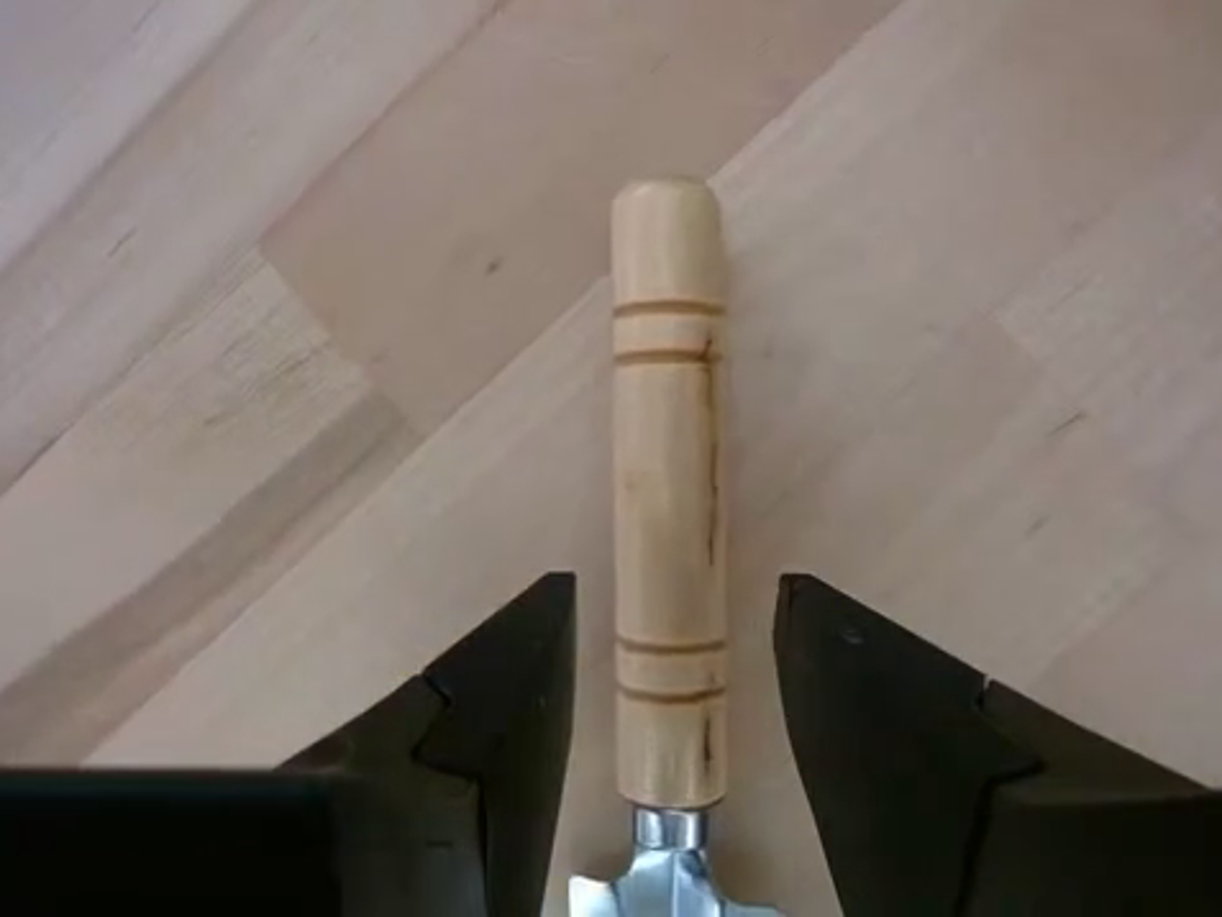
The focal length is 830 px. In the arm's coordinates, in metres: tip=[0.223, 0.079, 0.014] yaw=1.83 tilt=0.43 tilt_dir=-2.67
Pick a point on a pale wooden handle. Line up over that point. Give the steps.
Pale wooden handle: at (667, 457)
Going straight down, the gripper lands at: (674, 600)
Offset right in the picture ~ -0.001 m
Offset up in the picture ~ 0.021 m
Picture right, in the arm's axes = (cos(yaw), sin(yaw)) = (cos(1.83), sin(1.83)) = (-0.256, 0.967)
Picture up, in the arm's axes = (-sin(yaw), cos(yaw)) = (-0.967, -0.256)
Move = offset right * picture right + offset up * picture up = -0.001 * (-0.256, 0.967) + 0.021 * (-0.967, -0.256) = (-0.020, -0.006) m
New position = tip + move = (0.223, 0.079) + (-0.020, -0.006) = (0.203, 0.073) m
Distance to move = sqrt((-0.020)**2 + (-0.006)**2) = 0.021 m
Lined up before moving (within 0.02 m)? 0.021 >= 0.02, so no
